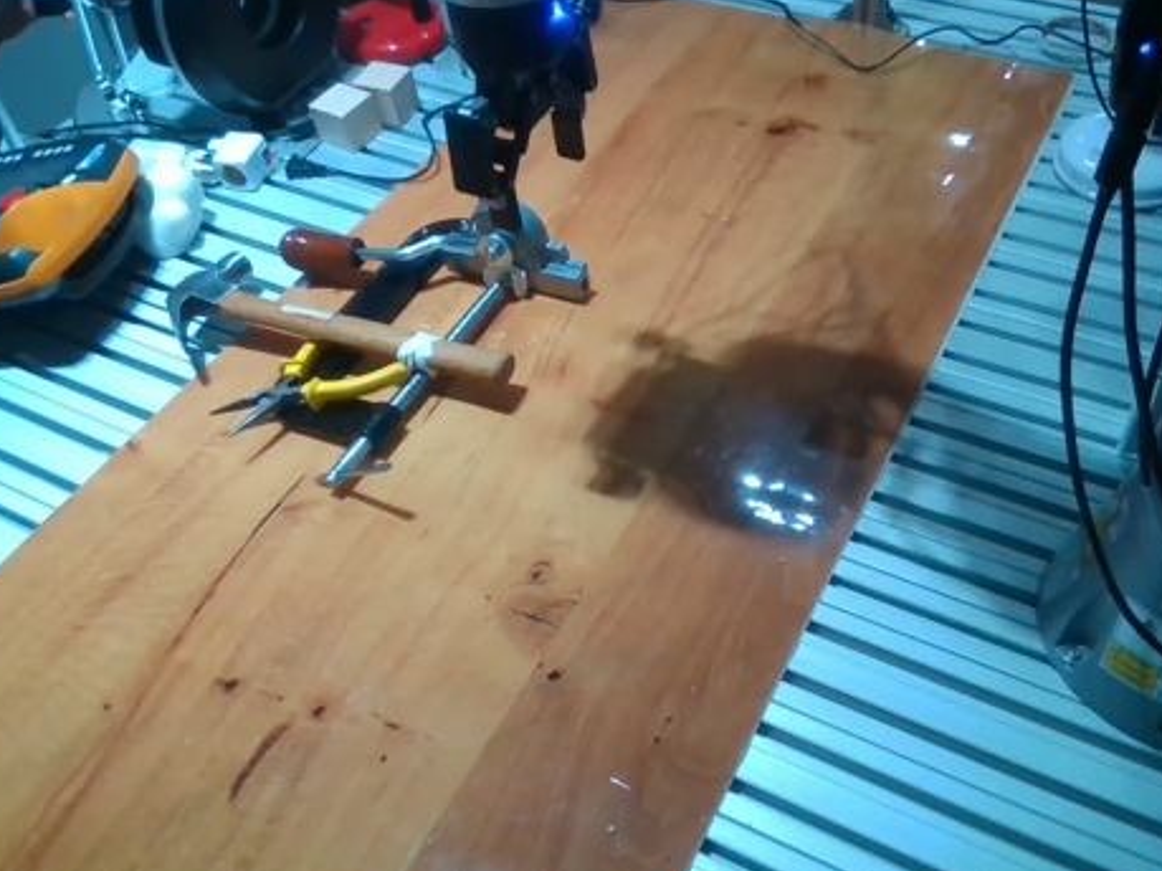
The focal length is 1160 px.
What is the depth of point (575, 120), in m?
0.834
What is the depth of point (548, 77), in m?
0.770
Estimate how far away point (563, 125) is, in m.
0.843
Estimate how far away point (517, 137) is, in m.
0.760
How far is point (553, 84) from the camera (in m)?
0.772
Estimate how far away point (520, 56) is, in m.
0.718
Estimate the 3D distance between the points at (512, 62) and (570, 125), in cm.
12.2
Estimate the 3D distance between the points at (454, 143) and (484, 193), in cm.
3.7
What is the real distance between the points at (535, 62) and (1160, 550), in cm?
48.3
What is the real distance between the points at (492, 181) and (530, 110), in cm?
5.2
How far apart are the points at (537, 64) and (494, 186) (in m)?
0.083
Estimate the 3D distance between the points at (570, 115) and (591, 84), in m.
0.026
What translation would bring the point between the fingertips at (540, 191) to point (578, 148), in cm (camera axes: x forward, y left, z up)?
1.5, -2.6, 3.5
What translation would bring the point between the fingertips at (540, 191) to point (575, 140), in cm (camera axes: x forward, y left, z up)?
1.0, -2.4, 3.9
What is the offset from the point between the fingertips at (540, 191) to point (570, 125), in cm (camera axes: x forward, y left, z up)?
0.2, -2.2, 4.8
